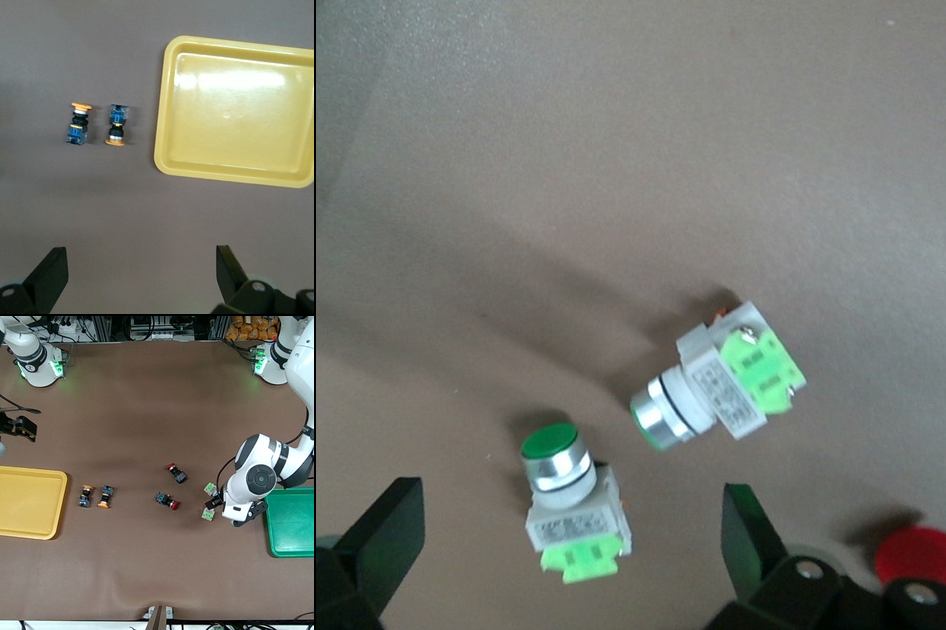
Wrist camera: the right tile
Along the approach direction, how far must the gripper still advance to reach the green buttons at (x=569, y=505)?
4.4 cm
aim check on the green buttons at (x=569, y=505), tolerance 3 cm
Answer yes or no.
yes
